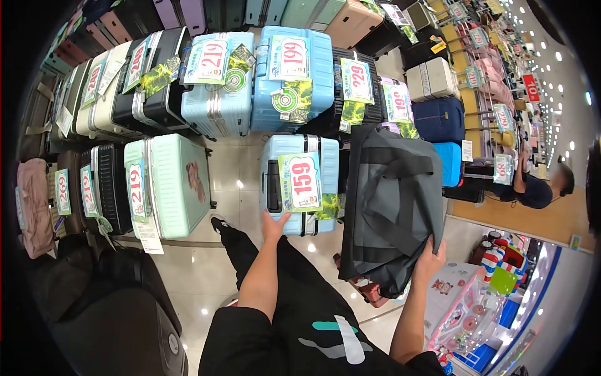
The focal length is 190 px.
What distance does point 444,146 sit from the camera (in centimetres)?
114.8

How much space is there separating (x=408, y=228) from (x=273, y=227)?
41.8cm

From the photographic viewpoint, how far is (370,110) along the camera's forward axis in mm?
769

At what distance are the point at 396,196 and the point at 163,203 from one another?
2.445 feet

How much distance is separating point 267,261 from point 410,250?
38.2 centimetres

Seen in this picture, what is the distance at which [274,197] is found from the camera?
2.212 ft

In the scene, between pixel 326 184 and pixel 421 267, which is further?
pixel 326 184

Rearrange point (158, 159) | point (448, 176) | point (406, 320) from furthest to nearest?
point (448, 176) > point (158, 159) > point (406, 320)

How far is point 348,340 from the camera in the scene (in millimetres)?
275

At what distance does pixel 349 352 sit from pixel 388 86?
1048 millimetres

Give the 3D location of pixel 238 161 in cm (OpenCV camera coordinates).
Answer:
(-44.2, -17.5, 116.4)

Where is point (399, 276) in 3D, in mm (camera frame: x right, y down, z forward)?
(247, 235, 438)

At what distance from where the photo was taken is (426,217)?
0.42 metres

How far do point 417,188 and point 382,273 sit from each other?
273 millimetres

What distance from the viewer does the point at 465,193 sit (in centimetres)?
144.7

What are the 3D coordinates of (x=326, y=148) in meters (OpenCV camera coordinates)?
(0.070, -0.154, 0.717)

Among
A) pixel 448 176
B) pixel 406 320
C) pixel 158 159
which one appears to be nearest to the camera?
pixel 406 320

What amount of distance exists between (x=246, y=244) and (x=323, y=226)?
49.4cm

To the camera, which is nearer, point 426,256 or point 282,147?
point 426,256

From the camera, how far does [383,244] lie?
484 millimetres

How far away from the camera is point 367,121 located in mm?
777

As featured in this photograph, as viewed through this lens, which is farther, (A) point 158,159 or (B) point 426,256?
(A) point 158,159

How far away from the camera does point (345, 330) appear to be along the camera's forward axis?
31.2 centimetres
